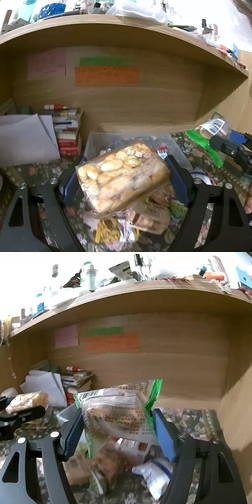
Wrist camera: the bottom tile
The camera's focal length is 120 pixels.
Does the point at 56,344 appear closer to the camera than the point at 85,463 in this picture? no
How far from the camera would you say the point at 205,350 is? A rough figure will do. Its depth is about 31 cm.
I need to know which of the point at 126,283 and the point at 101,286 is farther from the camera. The point at 101,286.
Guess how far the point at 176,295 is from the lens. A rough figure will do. 14 cm from the camera.
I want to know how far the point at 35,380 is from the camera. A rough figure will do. Close to 38 cm.
